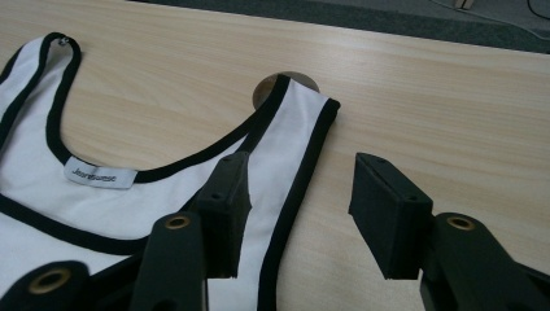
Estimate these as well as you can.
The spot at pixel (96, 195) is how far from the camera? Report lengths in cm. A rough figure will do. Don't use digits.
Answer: Eighteen centimetres.
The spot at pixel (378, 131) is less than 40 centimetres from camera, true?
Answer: Yes.
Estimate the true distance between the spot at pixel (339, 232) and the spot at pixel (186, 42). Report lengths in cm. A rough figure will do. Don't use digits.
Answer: Twenty-one centimetres.
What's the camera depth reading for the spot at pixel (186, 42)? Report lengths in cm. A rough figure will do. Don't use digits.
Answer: Twenty-five centimetres.
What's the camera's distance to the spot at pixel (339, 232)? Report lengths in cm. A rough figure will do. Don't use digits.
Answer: Sixteen centimetres.
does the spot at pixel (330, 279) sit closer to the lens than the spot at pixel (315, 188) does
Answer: Yes.
